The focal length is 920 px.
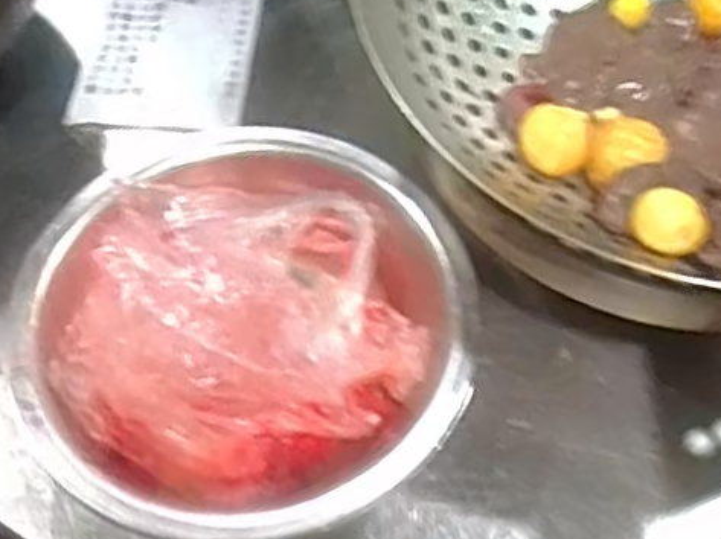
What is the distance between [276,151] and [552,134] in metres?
0.108

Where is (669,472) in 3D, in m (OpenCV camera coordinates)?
(0.115, 0.076, 0.340)

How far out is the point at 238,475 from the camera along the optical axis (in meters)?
0.308

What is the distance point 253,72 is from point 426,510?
8.97 inches

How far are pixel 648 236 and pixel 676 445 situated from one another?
0.094 m

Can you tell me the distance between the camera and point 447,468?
339 millimetres

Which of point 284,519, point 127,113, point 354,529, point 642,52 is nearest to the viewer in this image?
point 284,519

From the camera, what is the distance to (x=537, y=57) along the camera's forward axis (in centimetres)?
37.5

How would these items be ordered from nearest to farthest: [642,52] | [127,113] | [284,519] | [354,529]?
[284,519]
[354,529]
[642,52]
[127,113]

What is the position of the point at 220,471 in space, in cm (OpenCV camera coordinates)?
(-4.6, 6.7, 30.6)

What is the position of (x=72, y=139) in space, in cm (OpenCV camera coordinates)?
(-13.2, -6.0, 42.7)

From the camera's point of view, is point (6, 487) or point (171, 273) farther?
point (6, 487)

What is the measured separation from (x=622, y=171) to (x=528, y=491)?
0.121 metres

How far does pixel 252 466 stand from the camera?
30.7 centimetres

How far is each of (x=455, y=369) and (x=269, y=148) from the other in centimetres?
12.1

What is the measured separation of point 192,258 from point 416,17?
0.434ft

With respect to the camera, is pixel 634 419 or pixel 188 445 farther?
pixel 634 419

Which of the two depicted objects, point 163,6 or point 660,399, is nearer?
point 660,399

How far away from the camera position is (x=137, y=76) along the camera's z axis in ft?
1.467

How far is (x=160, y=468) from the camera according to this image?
0.304m

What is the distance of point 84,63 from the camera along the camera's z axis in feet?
1.467

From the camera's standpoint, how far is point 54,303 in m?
0.330

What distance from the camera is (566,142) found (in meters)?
0.323
